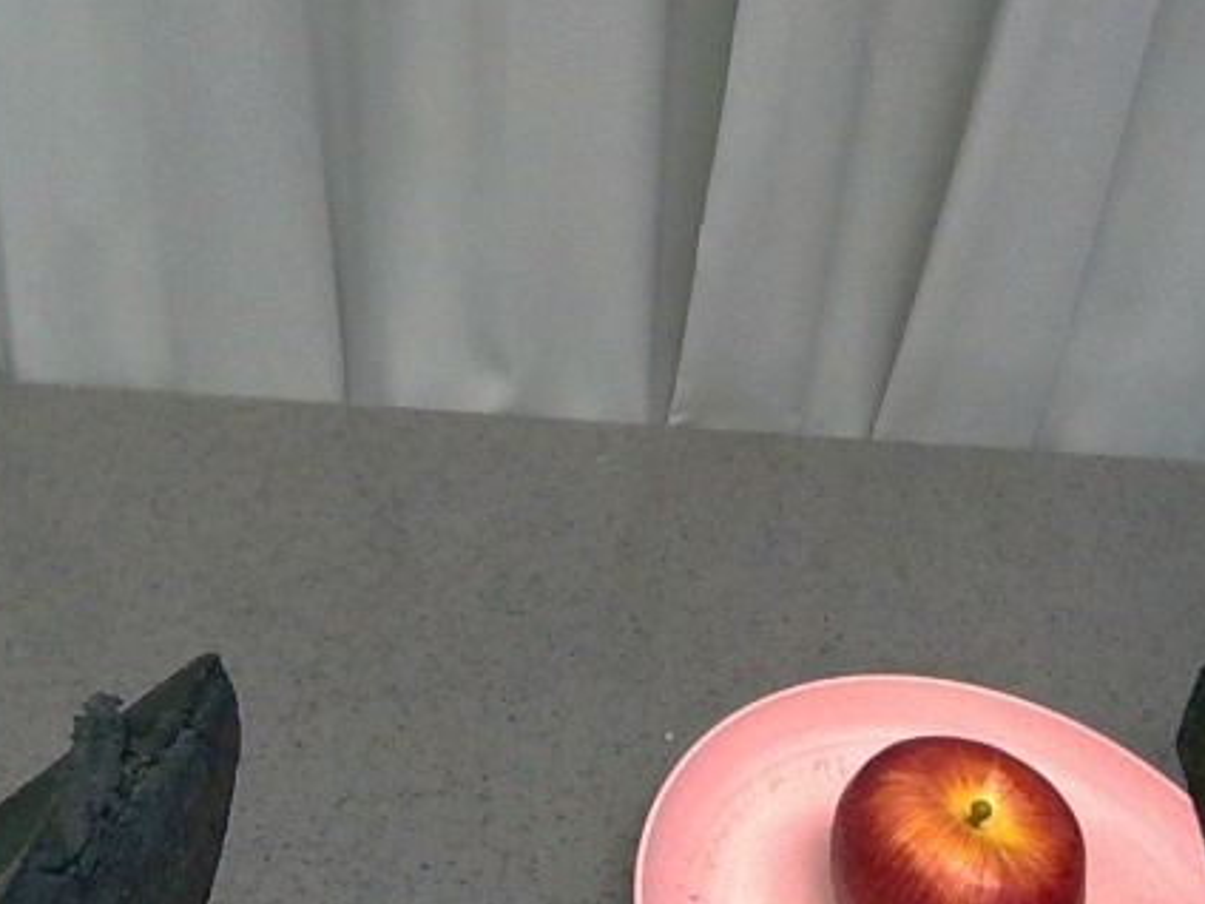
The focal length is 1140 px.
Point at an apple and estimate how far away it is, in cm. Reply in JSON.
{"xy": [953, 837], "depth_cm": 34.6}
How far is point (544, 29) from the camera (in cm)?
57.3
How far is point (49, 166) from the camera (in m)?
0.625
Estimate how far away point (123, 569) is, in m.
0.554
